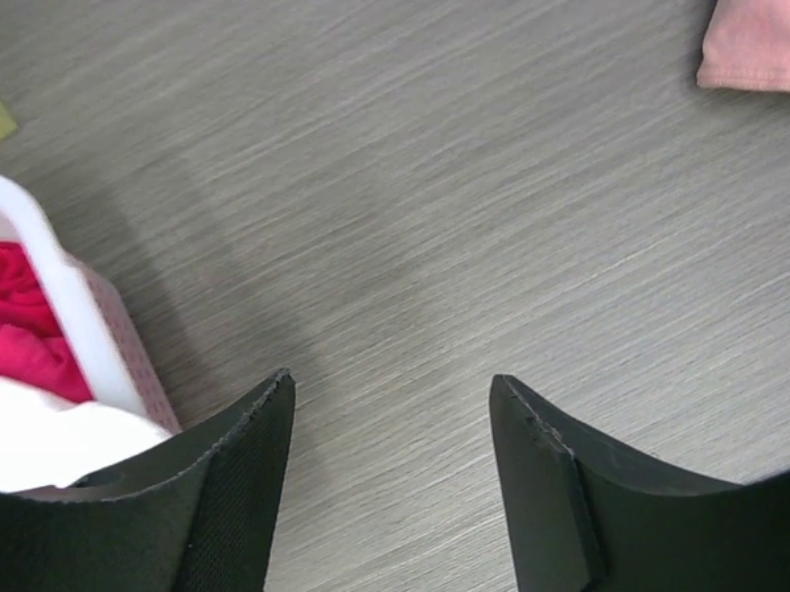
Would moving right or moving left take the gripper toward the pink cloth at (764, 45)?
right
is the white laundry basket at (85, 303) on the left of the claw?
Yes.
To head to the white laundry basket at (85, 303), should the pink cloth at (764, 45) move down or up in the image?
down
